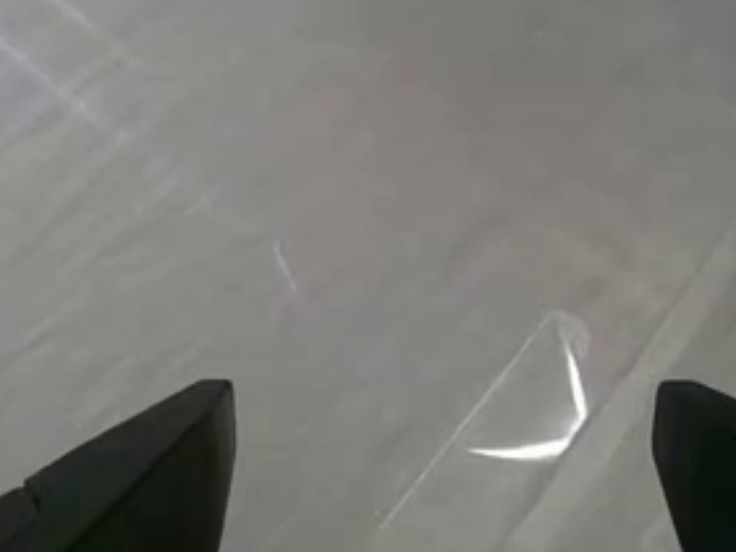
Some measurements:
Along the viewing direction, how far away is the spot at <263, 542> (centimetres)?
20.4 cm
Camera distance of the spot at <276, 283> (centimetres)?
23.1 cm
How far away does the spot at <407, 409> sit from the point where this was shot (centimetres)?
21.8 cm
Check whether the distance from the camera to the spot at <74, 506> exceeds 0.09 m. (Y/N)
N
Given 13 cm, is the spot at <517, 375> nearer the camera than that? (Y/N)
N
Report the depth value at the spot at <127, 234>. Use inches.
9.3 in
